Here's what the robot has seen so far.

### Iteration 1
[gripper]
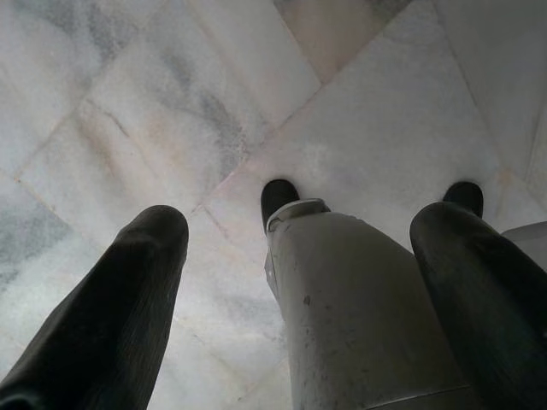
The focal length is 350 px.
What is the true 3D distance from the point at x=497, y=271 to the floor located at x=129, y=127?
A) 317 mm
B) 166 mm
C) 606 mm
C
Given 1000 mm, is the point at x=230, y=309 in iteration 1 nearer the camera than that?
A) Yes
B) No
A

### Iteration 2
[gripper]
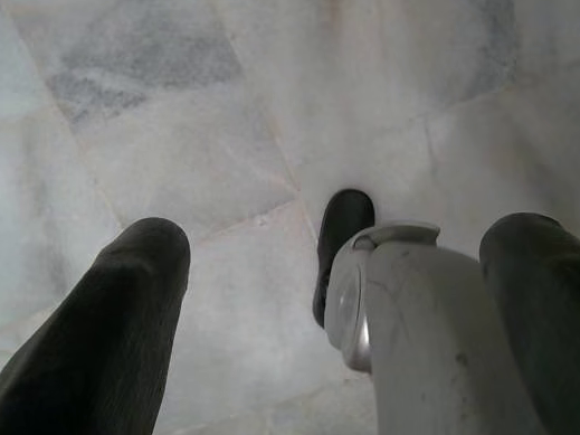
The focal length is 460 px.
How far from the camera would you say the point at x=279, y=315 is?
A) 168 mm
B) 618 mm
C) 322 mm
B
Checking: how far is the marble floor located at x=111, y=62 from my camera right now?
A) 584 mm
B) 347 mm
A
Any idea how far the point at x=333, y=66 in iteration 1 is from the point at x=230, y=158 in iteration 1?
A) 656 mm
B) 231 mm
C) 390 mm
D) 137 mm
B
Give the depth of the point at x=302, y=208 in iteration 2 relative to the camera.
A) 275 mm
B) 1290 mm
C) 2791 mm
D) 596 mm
D
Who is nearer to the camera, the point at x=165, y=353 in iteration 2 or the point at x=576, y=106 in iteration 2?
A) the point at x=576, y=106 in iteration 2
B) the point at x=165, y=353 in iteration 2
B
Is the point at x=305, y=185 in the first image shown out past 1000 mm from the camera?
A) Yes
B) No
B
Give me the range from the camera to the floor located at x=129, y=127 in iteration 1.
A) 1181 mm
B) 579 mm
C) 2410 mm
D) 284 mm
B
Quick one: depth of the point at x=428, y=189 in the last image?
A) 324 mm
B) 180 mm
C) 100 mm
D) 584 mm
D
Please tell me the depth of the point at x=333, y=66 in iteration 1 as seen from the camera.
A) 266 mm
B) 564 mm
B
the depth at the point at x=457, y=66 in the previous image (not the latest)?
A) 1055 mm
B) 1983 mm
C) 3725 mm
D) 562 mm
D
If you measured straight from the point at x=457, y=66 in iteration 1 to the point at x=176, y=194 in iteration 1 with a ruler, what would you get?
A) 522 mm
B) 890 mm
A
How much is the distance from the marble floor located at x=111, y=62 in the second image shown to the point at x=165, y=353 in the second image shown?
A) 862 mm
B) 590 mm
B
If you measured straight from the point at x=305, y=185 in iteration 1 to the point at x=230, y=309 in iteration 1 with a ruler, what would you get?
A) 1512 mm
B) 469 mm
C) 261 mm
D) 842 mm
C
